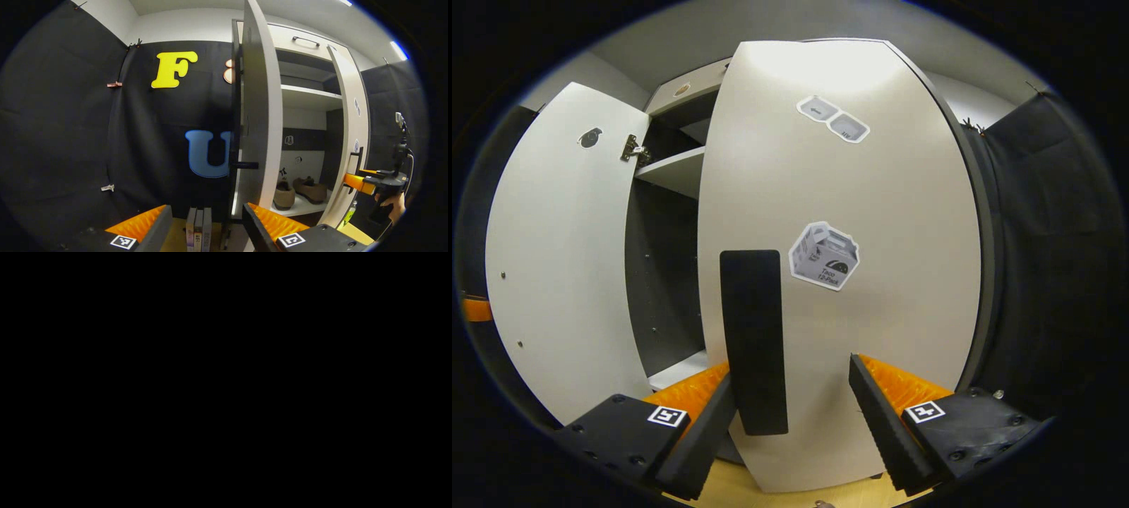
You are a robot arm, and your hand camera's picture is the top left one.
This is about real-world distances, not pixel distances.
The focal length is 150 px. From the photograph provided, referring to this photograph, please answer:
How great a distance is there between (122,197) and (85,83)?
2.800 feet

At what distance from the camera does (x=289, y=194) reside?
1.428ft

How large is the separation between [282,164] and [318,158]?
0.728ft

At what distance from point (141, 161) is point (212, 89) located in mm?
675

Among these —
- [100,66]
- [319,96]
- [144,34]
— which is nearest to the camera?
[319,96]

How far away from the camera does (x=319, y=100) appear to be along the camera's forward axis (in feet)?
1.59

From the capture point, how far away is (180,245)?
50.6 centimetres

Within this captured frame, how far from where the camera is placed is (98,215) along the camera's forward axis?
46.3cm

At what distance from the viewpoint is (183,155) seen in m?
0.83

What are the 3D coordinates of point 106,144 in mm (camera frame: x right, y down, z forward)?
(-704, 112, 682)

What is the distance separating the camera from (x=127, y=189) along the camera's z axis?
2.416 ft

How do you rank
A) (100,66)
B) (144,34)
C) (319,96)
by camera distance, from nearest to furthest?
(319,96), (100,66), (144,34)

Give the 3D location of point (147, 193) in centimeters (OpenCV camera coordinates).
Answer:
(-49.1, 49.4, 76.9)

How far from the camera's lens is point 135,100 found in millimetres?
804

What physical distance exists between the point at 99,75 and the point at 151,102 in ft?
1.34

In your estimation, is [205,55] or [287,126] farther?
[205,55]

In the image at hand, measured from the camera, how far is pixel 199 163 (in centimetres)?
83.5

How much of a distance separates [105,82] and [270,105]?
38.30 inches

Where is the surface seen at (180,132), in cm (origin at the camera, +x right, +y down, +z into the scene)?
(-25.0, 3.8, 84.0)

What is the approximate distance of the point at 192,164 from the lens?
83.1 cm

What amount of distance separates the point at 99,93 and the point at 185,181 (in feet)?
2.67

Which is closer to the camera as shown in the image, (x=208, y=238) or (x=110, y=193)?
(x=208, y=238)

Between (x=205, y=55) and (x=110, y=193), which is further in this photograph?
(x=205, y=55)
